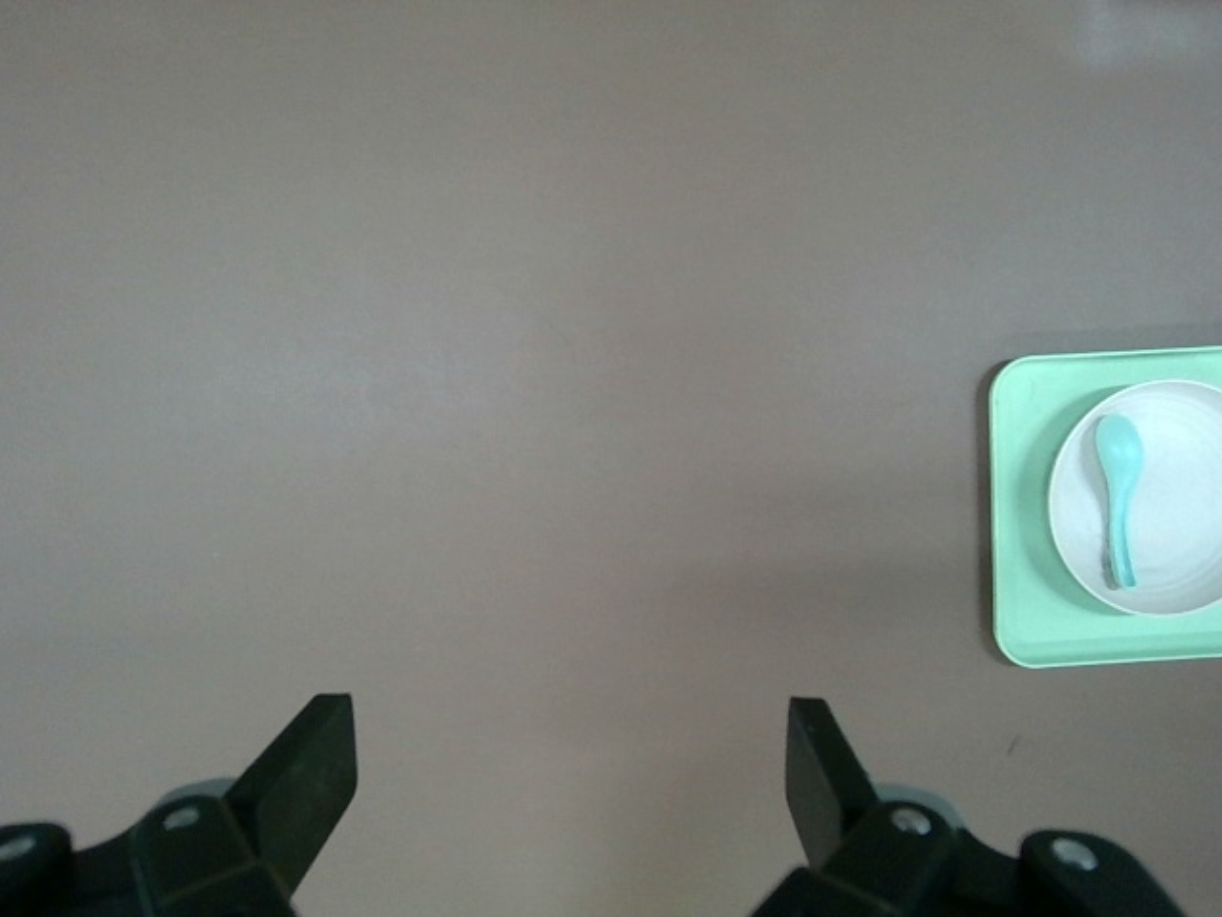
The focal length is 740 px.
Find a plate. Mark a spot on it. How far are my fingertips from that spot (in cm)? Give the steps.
Where the fingertips would meet: pixel (570, 746), depth ≈ 16.4 cm
Plate: pixel (1173, 411), depth ≈ 61.1 cm
Forward = object depth − fingertip depth = 61.1 − 16.4 = 44.7 cm
Right of the fingertips ≈ 47.4 cm
Down from the fingertips ≈ -10.8 cm
Distance = √(forward² + right² + down²) = √(44.7² + 47.4² + (-10.8)²) = 66.0 cm
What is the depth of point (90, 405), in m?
0.61
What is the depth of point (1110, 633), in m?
0.63
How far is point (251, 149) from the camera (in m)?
0.60
